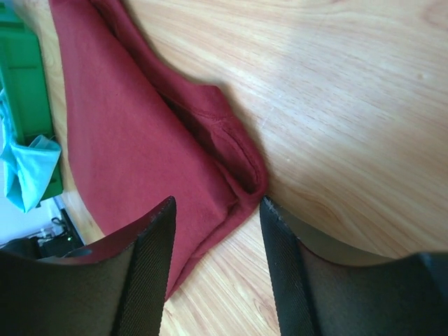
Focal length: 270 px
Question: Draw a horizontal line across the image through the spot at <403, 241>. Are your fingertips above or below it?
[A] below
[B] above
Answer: B

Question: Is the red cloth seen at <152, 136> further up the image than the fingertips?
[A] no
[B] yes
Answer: B

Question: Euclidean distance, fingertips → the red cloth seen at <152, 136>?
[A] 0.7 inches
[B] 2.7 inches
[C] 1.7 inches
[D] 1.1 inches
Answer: B

